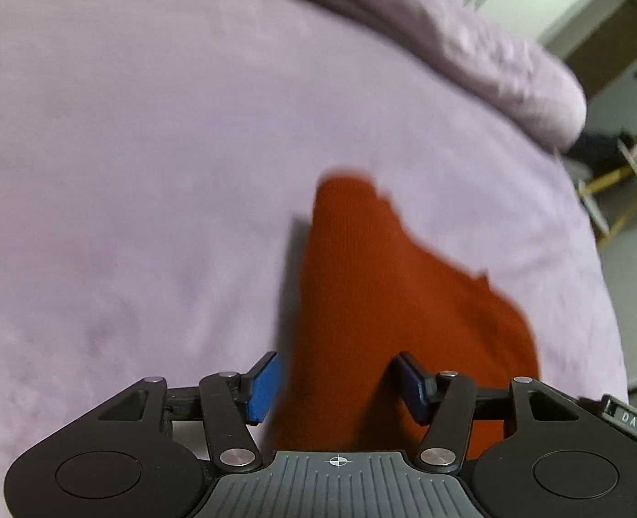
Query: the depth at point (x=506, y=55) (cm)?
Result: That's 62.2 centimeters.
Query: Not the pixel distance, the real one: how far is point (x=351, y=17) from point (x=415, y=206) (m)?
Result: Looks like 0.521 meters.
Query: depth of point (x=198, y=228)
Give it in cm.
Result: It's 21.4 centimeters away.
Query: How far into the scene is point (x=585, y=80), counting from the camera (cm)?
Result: Maybe 212.9 centimeters.
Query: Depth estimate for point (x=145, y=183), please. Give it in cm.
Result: It's about 21.3 centimeters away.
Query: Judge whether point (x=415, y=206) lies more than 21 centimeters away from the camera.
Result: yes
